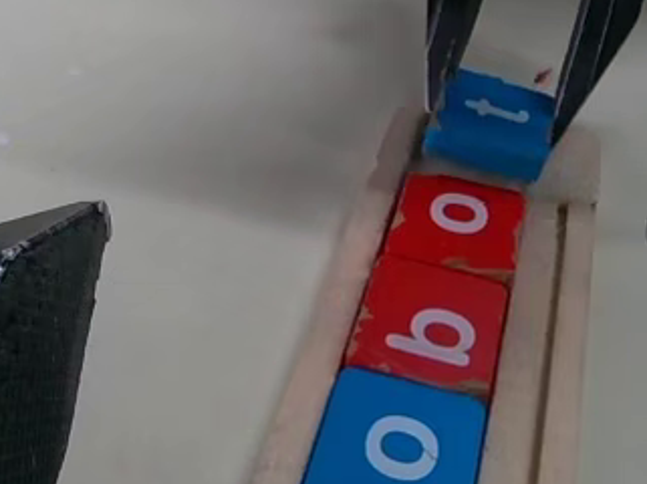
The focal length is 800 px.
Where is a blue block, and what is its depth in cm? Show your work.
Pixel: (400, 442)
Endpoints: (320, 430), (477, 475)
Apparent span = √((477 - 320)² + (475 - 430)²) = 163 px
True span ≈ 3.2 cm
Distance = focal length × true span / apparent span = 800 × 3.2 / 163 = 15.7 cm
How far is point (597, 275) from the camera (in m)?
0.20
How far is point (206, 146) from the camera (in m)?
0.23
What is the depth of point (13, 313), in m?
0.07
